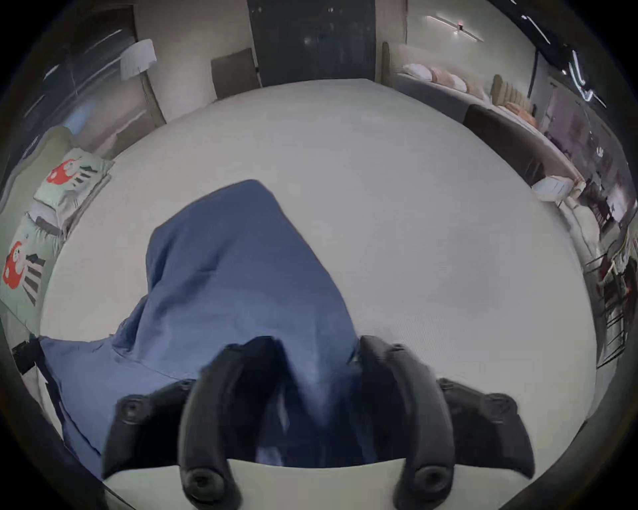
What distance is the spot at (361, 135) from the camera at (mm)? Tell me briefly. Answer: 260 mm or so.
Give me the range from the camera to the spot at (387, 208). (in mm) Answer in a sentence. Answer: I'd estimate 172 mm.
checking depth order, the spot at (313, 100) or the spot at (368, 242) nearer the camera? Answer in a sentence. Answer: The spot at (368, 242) is the nearer one.
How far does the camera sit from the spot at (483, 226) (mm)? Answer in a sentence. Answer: It's 157 mm away.
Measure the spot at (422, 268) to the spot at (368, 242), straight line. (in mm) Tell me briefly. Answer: ~50 mm
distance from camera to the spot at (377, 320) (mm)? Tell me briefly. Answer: Looks like 119 mm.
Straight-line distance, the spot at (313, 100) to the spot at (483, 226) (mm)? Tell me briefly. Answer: Roughly 510 mm in a straight line.
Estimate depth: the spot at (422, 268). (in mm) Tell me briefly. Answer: Roughly 137 mm.
